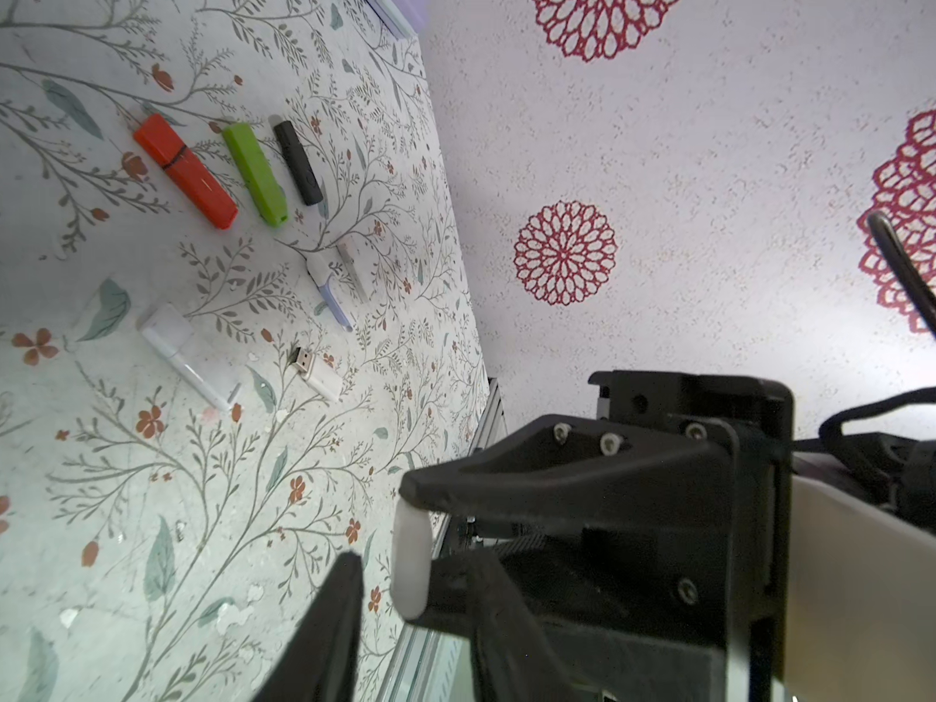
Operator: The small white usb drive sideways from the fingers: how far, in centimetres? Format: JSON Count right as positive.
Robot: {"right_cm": -0.4}
